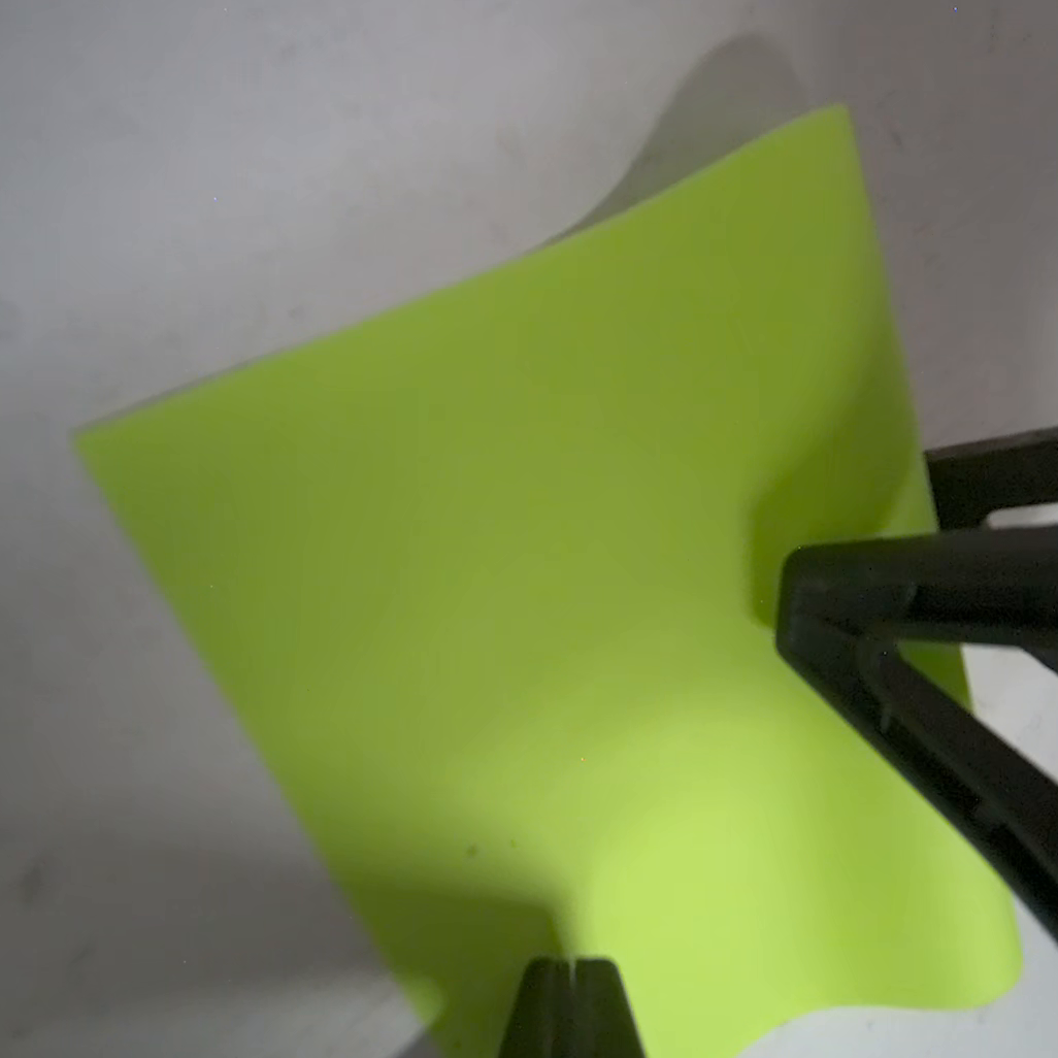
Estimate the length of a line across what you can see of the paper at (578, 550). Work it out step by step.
Actual size ≈ 12.0 cm
Edges: (462, 283), (783, 1020)
Apparent size = √((783 − 462)² + (1020 − 283)²) = 804 px
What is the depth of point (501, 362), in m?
0.080
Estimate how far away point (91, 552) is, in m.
0.066
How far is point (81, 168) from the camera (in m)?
0.061
